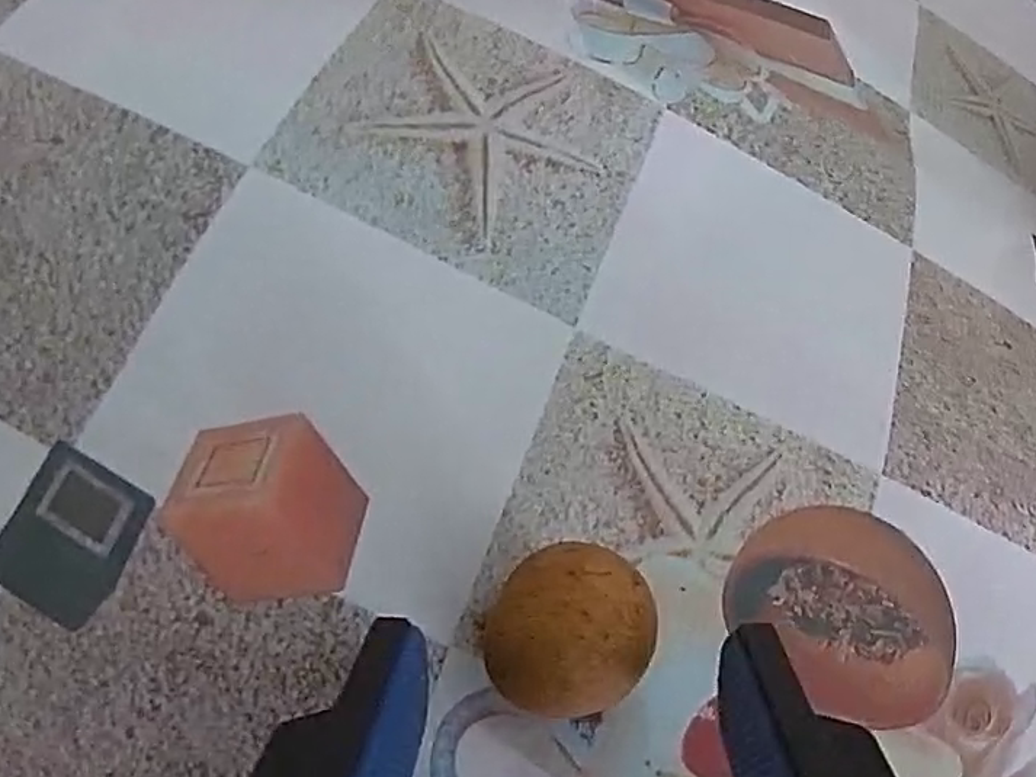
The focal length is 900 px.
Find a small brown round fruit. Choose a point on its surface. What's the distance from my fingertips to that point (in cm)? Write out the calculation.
Where the fingertips would meet: at (562, 638), depth ≈ 13.1 cm
Small brown round fruit: at (568, 626), depth ≈ 11.9 cm
Ahead = object depth − fingertip depth = 11.9 − 13.1 = -1.2 cm
Right of the fingertips ≈ 0.1 cm
Down from the fingertips ≈ -0.5 cm
Straight-line distance = √(ahead² + right² + down²) = √((-1.2)² + 0.1² + (-0.5)²) = 1.3 cm
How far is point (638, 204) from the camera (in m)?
0.18
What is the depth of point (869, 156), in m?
0.22
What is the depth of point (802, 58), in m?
0.23
